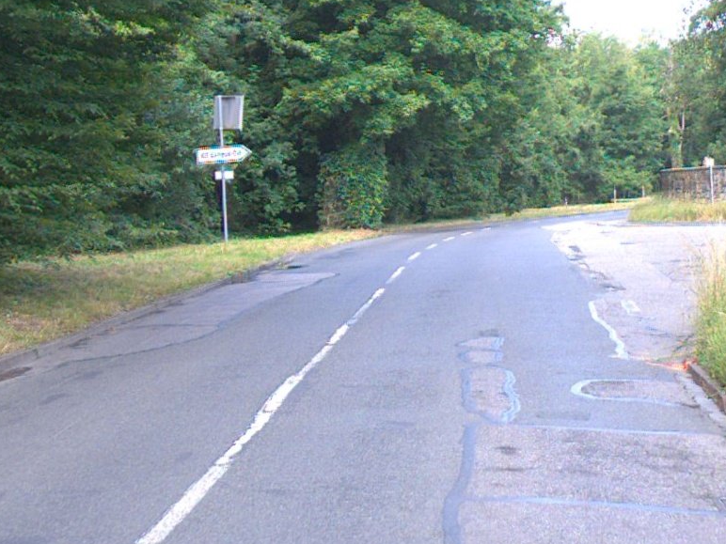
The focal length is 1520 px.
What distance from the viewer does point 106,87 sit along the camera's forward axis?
21242 mm

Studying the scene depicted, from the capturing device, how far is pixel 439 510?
7448mm

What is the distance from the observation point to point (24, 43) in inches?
912

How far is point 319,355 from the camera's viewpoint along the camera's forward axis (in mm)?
14155

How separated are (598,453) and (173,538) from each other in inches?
118

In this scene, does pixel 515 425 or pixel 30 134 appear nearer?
pixel 515 425

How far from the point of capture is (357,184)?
55.4 m

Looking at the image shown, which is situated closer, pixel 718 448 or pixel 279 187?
pixel 718 448

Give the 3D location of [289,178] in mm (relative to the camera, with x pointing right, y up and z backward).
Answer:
(-2695, 3284, -56119)

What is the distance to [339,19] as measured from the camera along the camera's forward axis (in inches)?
2223

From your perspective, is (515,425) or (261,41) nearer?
(515,425)

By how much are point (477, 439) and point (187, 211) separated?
42.8 m

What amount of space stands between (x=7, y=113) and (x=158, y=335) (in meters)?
5.64

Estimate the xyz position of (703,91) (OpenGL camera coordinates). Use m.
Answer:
(17.86, 9.02, -78.13)

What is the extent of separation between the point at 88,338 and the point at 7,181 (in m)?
5.50

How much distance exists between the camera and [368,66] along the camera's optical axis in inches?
2122

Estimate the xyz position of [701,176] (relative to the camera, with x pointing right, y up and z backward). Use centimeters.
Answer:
(1500, 404, -6644)

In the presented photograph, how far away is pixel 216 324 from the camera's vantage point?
18.3m

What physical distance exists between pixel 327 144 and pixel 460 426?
58.7 m

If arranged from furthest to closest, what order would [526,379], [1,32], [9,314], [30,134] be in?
[1,32]
[30,134]
[9,314]
[526,379]

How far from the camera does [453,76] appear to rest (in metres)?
58.4

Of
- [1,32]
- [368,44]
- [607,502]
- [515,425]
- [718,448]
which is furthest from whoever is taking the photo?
[368,44]

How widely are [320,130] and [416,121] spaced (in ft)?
16.6
